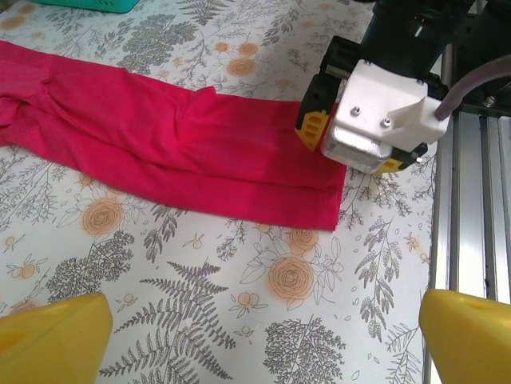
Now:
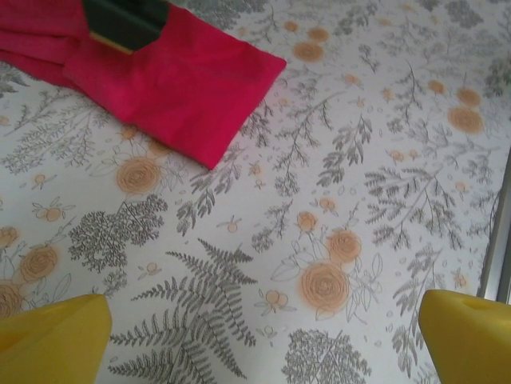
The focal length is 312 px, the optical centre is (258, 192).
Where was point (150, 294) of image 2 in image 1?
[131, 322]
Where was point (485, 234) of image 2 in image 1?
[429, 195]
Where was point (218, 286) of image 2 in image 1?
[192, 301]
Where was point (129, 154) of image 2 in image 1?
[91, 199]
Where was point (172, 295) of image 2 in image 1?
[152, 319]
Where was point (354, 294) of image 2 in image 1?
[319, 278]
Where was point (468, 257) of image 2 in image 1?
[417, 220]
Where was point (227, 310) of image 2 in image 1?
[205, 320]
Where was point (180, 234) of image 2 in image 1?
[150, 261]
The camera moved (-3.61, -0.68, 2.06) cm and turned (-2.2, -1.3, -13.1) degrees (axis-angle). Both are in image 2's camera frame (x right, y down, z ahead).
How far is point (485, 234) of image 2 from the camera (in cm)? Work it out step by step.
Match in image 1: (429, 195)
Lens distortion: small
With the camera's turn undone = (429, 195) rotated by (2.2, 1.3, 13.1) degrees = (434, 223)
Disparity in x = 434 − 485 = -51 px
Pixels from centre = 434 − 258 = 176 px
Depth = (focal length × move right − pixels from centre × move ahead) ÷ disparity = (312 × (-3.61) − 176 × 2.06) ÷ (-51) = (-1126.32 − 362.56) ÷ (-51) = -1488.88 ÷ (-51) = 29.2 cm
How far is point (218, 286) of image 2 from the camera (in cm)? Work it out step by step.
Match in image 1: (192, 301)
Lens distortion: small
With the camera's turn undone = (192, 301) rotated by (2.2, 1.3, 13.1) degrees = (179, 271)
Disparity in x = 179 − 218 = -39 px
Pixels from centre = 179 − 258 = -79 px
Depth = (focal length × move right − pixels from centre × move ahead) ÷ disparity = (312 × (-3.61) − (-79) × 2.06) ÷ (-39) = (-1126.32 − (-162.74)) ÷ (-39) = -963.58 ÷ (-39) = 24.7 cm
